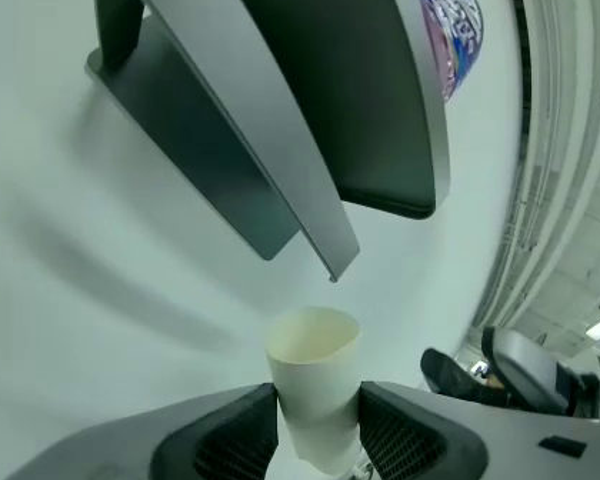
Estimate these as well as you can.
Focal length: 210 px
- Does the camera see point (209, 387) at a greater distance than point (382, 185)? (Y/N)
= Y
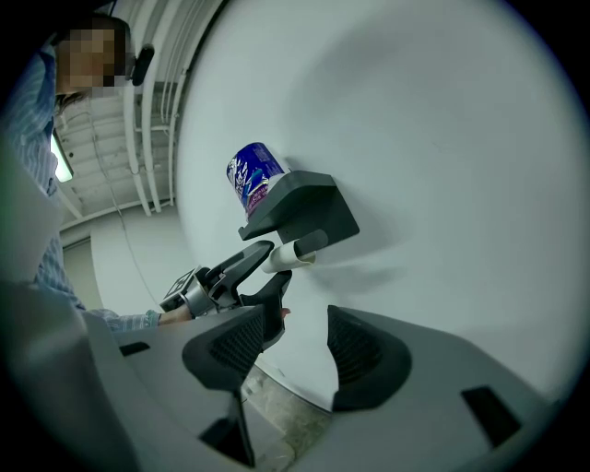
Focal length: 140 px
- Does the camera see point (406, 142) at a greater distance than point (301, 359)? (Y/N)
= N
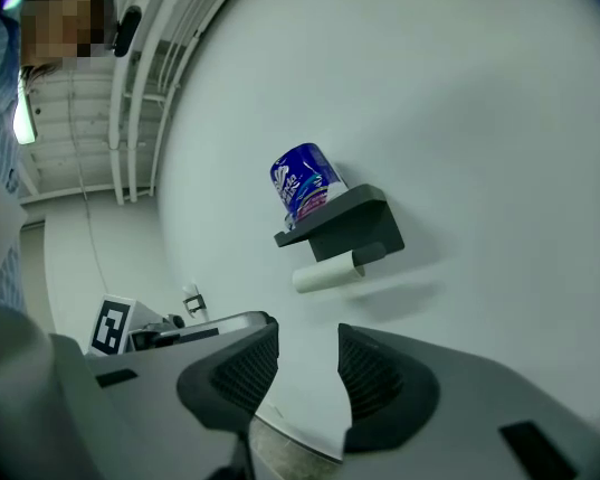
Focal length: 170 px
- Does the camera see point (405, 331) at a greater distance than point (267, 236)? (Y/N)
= N
